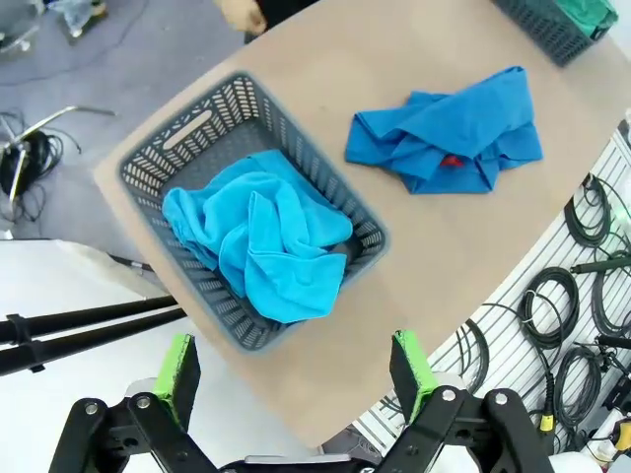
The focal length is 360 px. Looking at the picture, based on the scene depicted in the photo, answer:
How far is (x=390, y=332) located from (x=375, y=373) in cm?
6.9

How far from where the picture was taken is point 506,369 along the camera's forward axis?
2.150ft

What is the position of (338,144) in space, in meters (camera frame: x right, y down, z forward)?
(0.036, -0.147, 0.550)

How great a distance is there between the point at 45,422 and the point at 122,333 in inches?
9.44

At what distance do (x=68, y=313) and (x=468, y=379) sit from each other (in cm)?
71.6

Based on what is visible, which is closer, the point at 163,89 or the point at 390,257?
the point at 390,257

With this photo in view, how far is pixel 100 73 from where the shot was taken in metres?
1.468

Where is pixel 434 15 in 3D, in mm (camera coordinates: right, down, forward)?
(232, -437, 582)

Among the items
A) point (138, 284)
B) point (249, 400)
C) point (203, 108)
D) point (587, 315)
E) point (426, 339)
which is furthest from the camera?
point (138, 284)

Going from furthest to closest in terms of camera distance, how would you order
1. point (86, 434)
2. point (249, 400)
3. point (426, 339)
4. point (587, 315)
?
1. point (249, 400)
2. point (587, 315)
3. point (426, 339)
4. point (86, 434)

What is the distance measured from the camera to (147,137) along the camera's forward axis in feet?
1.353

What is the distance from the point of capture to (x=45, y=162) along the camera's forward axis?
4.623 ft

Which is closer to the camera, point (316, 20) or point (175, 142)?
point (175, 142)

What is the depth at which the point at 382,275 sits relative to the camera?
53.2cm

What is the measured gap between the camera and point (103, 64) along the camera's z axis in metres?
1.473

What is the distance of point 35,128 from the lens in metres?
1.244

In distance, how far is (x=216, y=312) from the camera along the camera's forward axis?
15.88 inches

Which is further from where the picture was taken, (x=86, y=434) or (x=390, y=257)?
(x=390, y=257)

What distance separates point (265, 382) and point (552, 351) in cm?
62.5

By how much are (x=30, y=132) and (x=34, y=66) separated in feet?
2.193

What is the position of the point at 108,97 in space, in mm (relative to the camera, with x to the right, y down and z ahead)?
(-1012, -689, 1455)

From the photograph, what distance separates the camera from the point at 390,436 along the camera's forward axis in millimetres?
639

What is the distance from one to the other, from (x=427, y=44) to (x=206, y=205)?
48.6 centimetres
